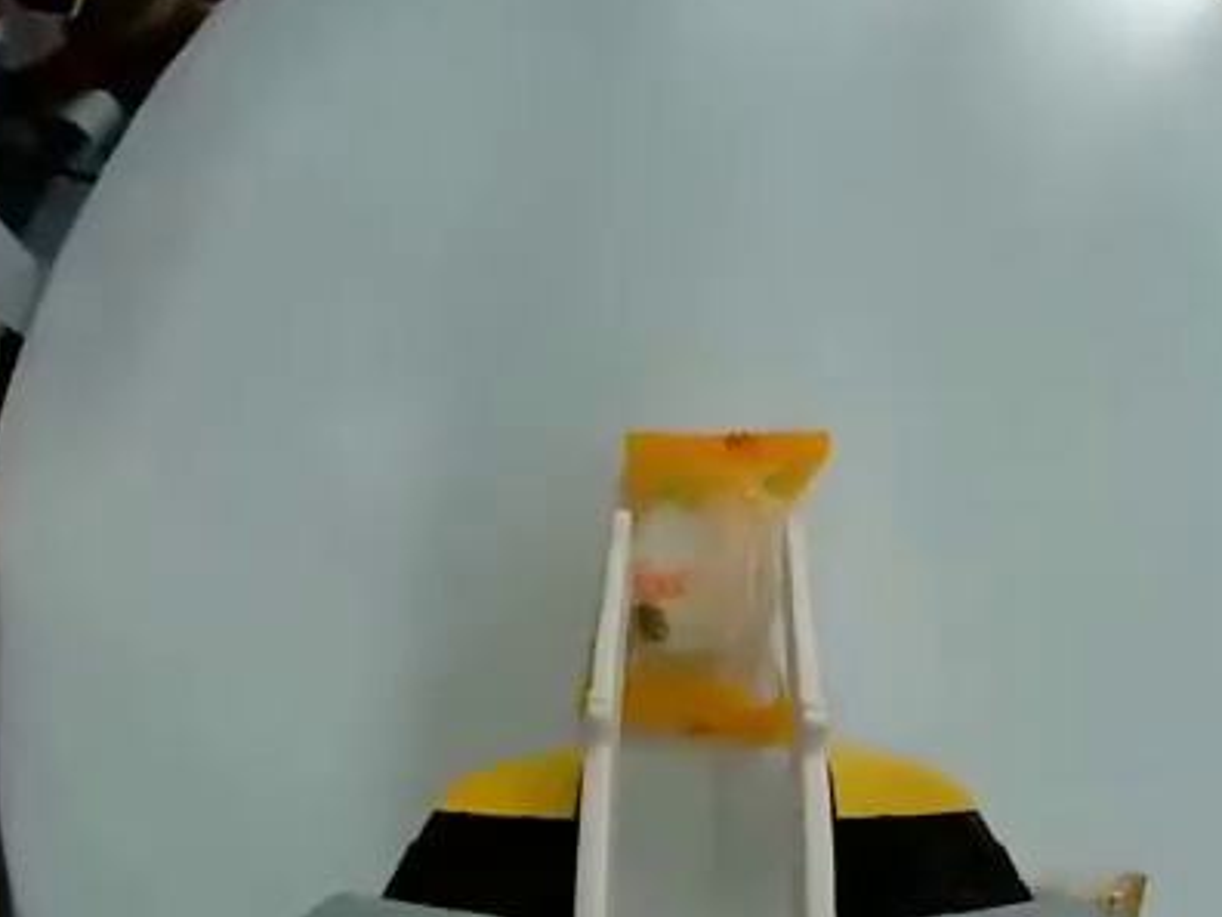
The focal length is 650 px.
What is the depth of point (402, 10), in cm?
22.5
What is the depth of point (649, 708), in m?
0.129
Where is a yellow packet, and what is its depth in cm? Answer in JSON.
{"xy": [711, 501], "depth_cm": 14.0}
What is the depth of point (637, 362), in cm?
17.3
